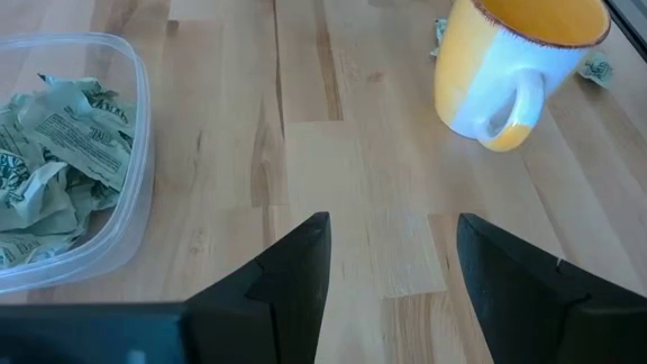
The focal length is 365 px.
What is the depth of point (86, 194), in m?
0.190
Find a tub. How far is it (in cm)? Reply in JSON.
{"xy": [68, 173], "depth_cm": 18.4}
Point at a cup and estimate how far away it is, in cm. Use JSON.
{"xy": [517, 51], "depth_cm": 19.1}
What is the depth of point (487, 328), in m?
0.087
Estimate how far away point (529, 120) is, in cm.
19.2
